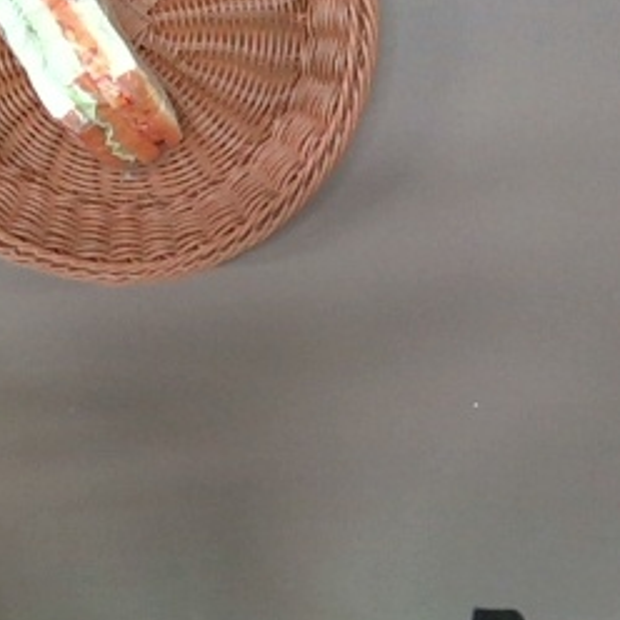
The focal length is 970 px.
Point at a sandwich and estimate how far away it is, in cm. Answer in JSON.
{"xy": [93, 86], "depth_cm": 46.7}
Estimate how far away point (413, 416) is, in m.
0.662
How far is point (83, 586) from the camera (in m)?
0.717
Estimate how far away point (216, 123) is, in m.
0.589
